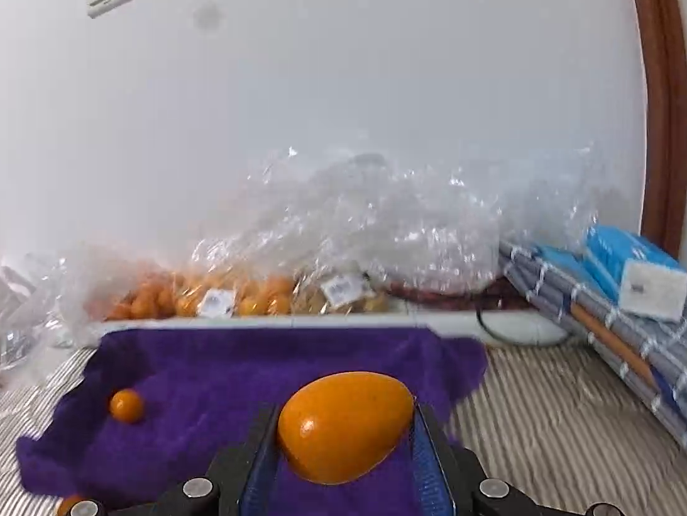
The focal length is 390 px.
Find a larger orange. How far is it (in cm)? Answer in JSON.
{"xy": [339, 425], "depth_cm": 10.3}
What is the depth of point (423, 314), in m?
0.387
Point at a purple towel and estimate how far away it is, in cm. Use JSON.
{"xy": [203, 382], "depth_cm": 35.9}
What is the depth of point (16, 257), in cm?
55.9
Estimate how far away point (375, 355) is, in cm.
34.9
